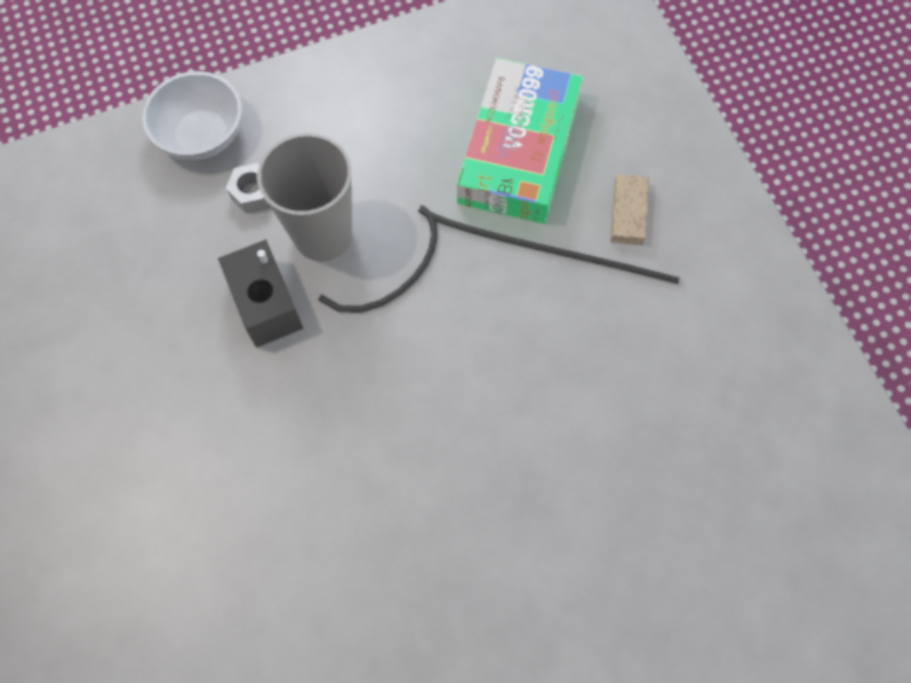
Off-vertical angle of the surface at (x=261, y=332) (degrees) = 0 deg
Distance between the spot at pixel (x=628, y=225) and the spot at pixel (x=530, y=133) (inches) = 4.9 in
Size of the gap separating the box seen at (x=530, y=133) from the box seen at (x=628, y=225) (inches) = 2.1 in
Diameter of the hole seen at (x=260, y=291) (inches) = 0.9 in
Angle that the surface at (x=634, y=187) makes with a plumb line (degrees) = 90 deg
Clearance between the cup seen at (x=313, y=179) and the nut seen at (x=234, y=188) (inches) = 1.2 in
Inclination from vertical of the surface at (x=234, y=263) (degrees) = 90 deg
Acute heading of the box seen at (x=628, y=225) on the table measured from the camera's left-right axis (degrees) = 83 deg
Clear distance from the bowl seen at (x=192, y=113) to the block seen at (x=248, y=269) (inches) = 4.5 in
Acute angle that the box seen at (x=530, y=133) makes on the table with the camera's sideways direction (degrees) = 75 deg
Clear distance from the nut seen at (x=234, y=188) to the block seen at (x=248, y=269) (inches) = 2.2 in
